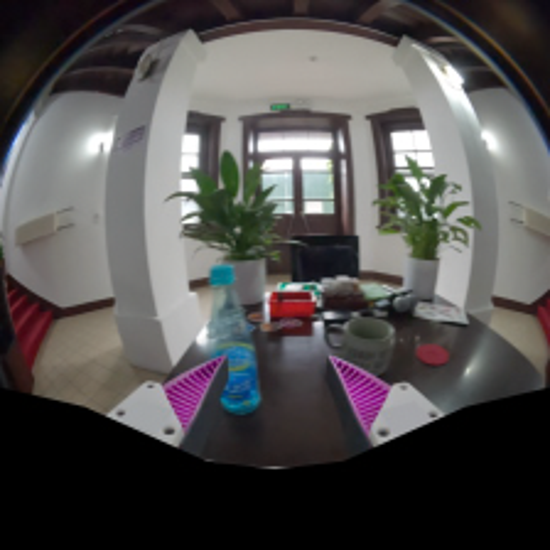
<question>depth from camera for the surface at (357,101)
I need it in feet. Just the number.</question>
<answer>10.2</answer>
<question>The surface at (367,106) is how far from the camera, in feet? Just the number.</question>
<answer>10.2</answer>
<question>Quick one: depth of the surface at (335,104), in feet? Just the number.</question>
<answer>10.6</answer>
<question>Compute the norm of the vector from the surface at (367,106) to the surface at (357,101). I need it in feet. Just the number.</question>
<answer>0.8</answer>
